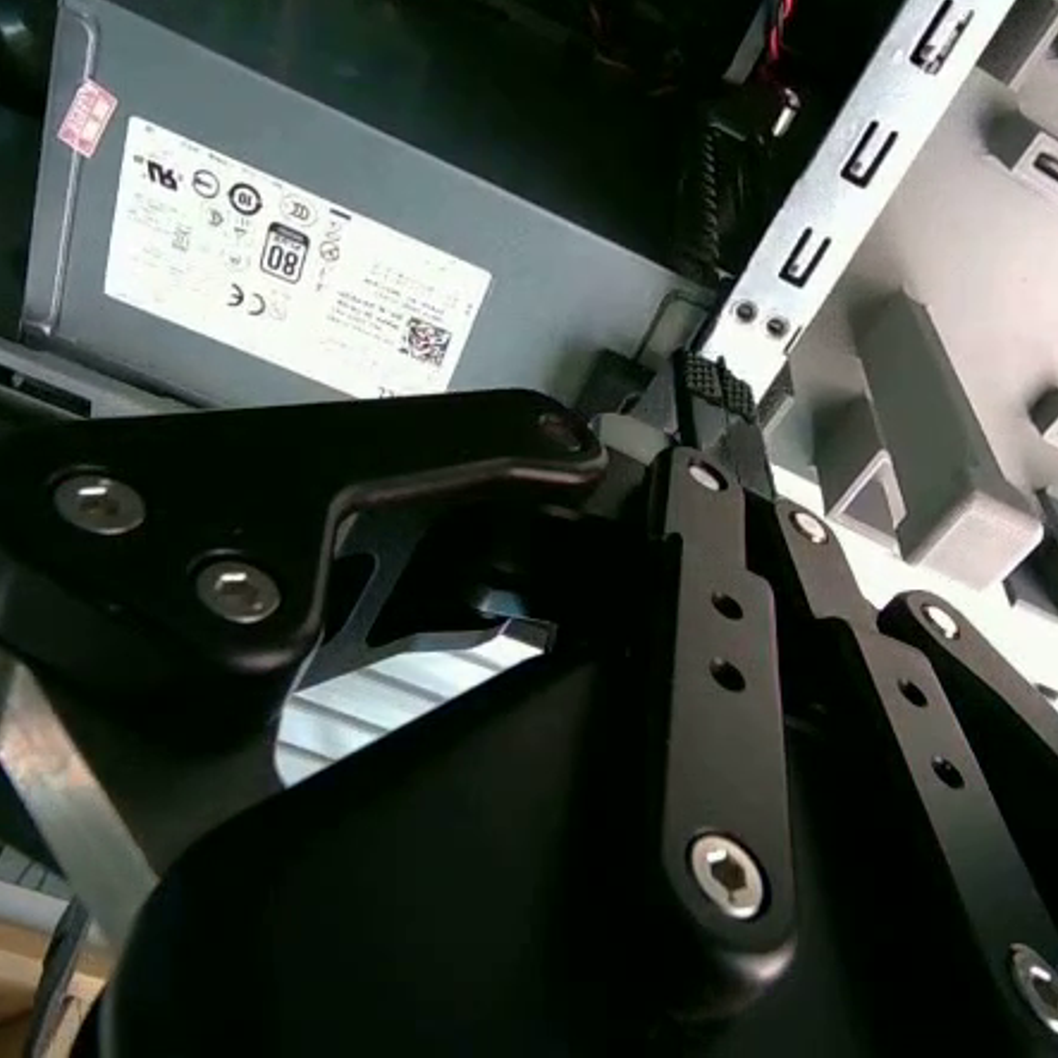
The depth of the bright white label is 8 in.
At its longest, the bright white label measures roughly 3 in.
